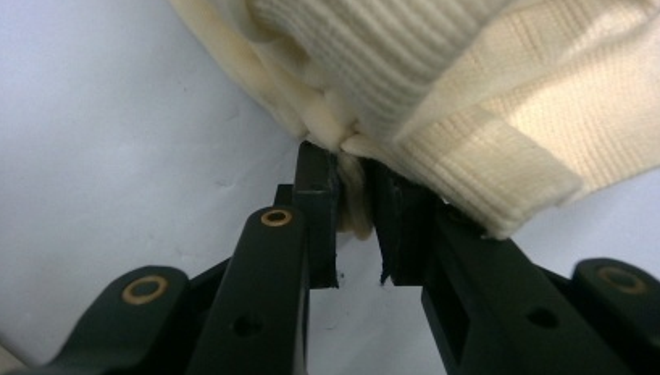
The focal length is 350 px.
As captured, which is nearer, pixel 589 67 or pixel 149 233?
pixel 589 67

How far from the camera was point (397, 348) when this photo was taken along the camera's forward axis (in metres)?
0.112

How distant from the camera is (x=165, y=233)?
0.107 metres

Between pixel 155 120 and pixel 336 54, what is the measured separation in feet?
0.247

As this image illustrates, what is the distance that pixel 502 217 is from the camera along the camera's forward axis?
0.062m

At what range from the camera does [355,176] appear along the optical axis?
0.294ft

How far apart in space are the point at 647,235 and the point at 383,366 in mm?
100

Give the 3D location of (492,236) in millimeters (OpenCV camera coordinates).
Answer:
(31, 9, 65)

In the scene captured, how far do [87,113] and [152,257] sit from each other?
47 millimetres

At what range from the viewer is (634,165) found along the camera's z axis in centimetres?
7.3

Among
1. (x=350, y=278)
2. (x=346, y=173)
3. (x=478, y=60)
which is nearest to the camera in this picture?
(x=478, y=60)

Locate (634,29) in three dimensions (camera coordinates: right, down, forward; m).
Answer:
(0.063, -0.033, 0.072)

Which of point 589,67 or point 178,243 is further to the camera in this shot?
point 178,243

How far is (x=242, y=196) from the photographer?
0.356 ft

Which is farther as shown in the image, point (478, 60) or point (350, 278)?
point (350, 278)

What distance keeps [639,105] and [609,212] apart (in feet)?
0.184

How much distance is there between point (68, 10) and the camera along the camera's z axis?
0.105m

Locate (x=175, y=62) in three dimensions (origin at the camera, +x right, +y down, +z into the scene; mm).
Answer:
(-47, -38, 107)

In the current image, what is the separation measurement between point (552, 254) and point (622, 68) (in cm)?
6.3

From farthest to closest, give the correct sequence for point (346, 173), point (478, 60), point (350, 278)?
point (350, 278), point (346, 173), point (478, 60)

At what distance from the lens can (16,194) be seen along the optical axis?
0.104 meters

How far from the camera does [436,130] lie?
0.067m
